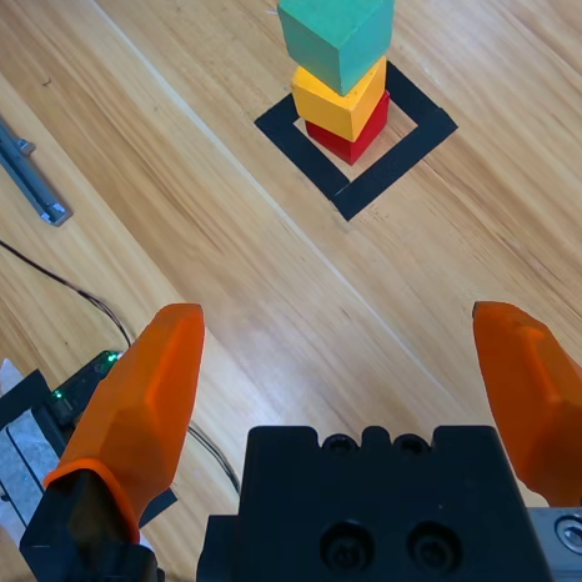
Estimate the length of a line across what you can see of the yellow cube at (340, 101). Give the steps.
True size ~ 5.2 cm
Edge pixels: (296, 108), (381, 96)
Size in the image = sqrt((381 - 296)**2 + (108 - 96)**2) = 86 px
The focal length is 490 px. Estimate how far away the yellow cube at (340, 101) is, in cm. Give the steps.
Distance = focal length * true size / size in the image = 490 * 5.2 / 86 = 29.6 cm
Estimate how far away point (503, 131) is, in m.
0.336
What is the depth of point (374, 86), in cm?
27.5
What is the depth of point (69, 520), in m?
0.076
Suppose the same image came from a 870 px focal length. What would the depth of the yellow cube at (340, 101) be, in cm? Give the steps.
Distance = focal length * true size / size in the image = 870 * 5.2 / 86 = 52.6 cm
